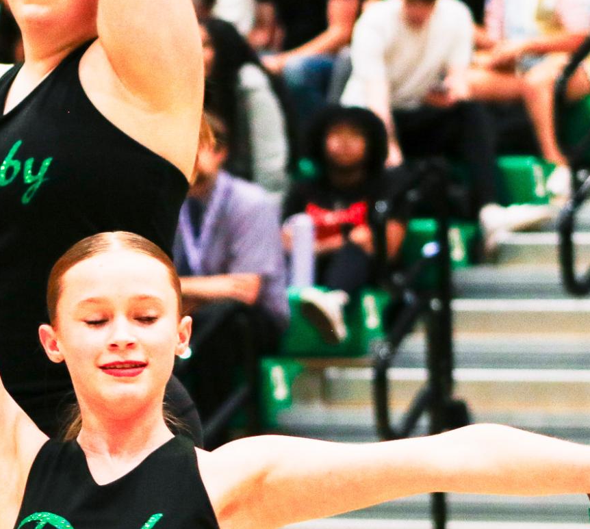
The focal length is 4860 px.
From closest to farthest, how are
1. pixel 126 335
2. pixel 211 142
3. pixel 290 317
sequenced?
1. pixel 126 335
2. pixel 211 142
3. pixel 290 317

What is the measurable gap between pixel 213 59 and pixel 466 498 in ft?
5.39

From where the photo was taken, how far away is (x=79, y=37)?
6104 mm

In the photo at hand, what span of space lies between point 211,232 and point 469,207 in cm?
178

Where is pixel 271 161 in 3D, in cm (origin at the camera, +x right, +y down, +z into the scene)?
(-8, -34, 1608)

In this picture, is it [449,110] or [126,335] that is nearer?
[126,335]

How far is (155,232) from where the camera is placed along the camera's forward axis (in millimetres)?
5960

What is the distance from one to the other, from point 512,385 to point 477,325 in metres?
0.79

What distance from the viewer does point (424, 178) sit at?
49.5 feet

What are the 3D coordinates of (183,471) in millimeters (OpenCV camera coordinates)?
(-126, 234, 5522)

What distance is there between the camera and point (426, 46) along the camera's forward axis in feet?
53.2

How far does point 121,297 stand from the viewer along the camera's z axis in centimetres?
540

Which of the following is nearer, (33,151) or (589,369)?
(33,151)

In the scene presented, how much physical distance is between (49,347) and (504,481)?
0.80m

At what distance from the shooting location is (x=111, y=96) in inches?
231

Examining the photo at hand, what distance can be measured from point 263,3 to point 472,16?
76 centimetres

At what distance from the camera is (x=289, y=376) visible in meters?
15.6

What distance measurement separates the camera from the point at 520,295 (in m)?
16.4

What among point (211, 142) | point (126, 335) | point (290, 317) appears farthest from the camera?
point (290, 317)

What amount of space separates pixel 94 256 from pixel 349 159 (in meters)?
10.2

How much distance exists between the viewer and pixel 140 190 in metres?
5.88

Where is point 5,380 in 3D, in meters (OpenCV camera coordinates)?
(-0.35, 0.14, 5.93)

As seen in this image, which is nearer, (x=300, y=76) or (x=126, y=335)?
(x=126, y=335)
